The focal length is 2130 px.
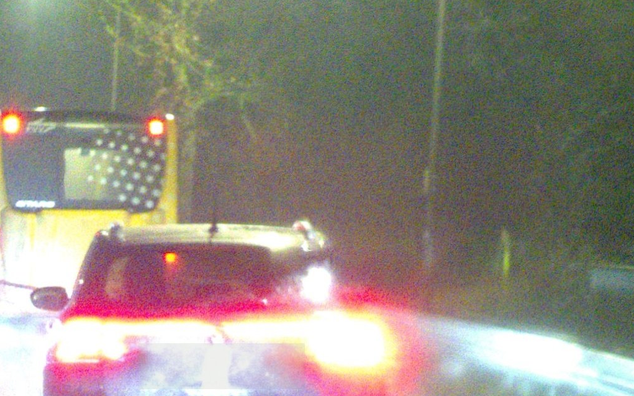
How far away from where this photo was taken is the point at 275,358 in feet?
31.5

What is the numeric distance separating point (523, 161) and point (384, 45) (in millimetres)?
21244

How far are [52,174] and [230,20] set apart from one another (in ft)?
48.4

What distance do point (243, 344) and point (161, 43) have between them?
31022 mm

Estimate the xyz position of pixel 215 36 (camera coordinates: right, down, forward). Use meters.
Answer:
(-1.86, -2.94, 39.13)

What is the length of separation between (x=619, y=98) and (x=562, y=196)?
2.00 m

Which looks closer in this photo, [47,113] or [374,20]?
[47,113]

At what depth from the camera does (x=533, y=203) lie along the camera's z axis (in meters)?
31.6

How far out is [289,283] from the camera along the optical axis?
9.63 meters

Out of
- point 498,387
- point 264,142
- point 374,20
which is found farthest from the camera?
point 374,20

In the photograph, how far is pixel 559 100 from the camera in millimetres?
31440

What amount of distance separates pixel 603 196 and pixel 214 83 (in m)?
11.7

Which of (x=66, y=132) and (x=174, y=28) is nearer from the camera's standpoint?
(x=66, y=132)

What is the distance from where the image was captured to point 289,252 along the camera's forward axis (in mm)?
9740

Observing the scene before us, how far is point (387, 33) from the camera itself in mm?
52392

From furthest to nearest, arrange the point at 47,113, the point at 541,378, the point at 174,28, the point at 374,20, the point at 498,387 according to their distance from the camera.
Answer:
the point at 374,20 > the point at 174,28 > the point at 47,113 > the point at 498,387 > the point at 541,378

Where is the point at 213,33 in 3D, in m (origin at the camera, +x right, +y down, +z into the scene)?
(-1.89, -2.99, 39.03)

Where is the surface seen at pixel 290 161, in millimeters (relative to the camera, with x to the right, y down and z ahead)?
(-118, -162, 9485)

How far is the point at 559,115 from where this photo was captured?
32.3m

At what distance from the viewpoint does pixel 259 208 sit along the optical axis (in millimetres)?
9691

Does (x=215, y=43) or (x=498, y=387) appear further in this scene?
(x=215, y=43)

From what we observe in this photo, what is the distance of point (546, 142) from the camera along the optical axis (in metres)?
31.6

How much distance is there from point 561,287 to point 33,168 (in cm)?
865
